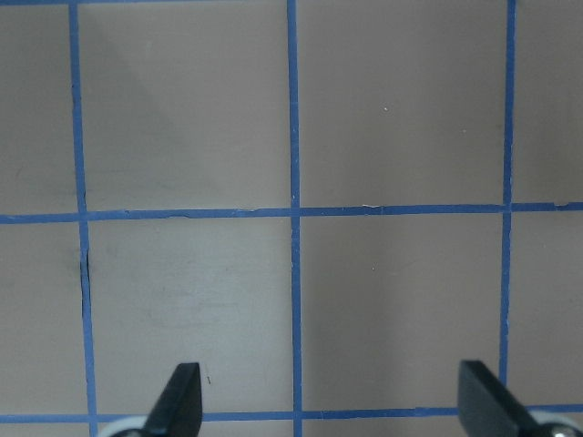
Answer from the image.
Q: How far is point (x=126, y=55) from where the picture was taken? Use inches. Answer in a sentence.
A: The camera is 18.3 in from point (x=126, y=55).
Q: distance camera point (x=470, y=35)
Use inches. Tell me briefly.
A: Close to 18.3 in.
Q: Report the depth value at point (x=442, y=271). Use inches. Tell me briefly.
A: About 19.0 in from the camera.
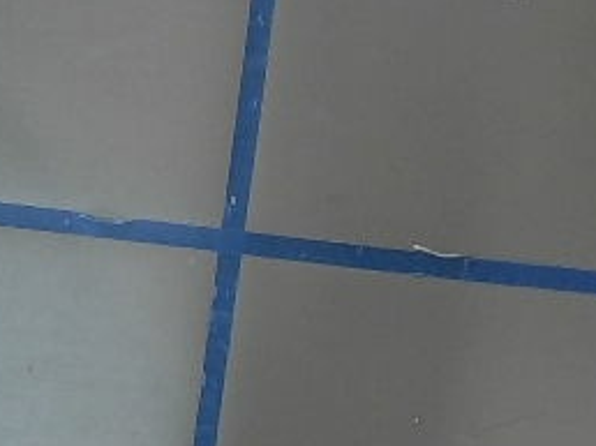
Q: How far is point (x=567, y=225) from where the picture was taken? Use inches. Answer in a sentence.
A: The camera is 18.3 in from point (x=567, y=225).
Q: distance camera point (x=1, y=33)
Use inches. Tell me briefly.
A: Close to 17.3 in.
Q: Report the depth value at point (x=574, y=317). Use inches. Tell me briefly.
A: About 18.4 in from the camera.
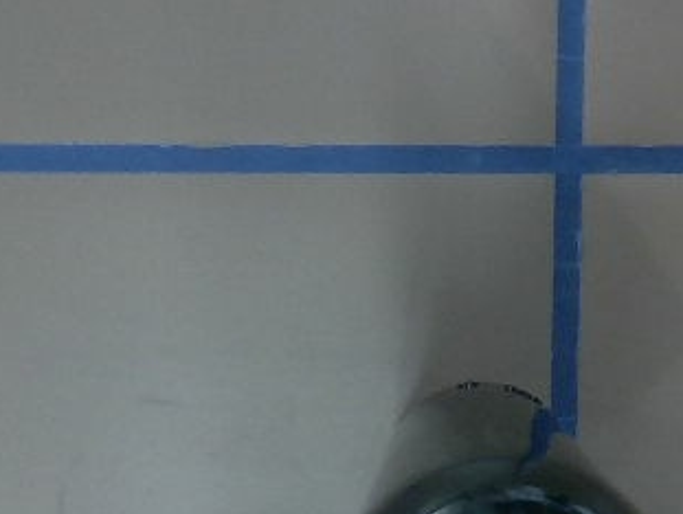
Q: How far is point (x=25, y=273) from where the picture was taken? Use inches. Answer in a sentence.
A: The camera is 14.8 in from point (x=25, y=273).
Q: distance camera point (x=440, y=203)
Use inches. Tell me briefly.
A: Close to 14.3 in.
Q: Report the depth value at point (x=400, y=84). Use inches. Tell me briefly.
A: About 14.4 in from the camera.
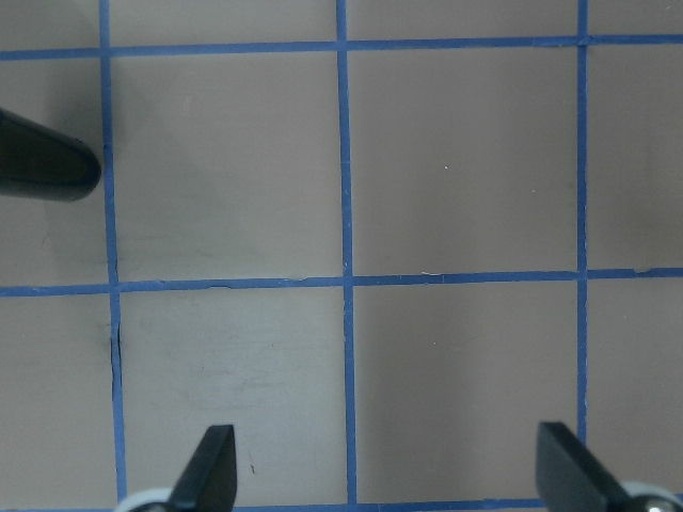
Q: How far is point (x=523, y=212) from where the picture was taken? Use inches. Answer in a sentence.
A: The camera is 19.9 in from point (x=523, y=212).
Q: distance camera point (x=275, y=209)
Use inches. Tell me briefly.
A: Close to 19.9 in.
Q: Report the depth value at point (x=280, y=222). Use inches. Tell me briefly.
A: About 19.9 in from the camera.
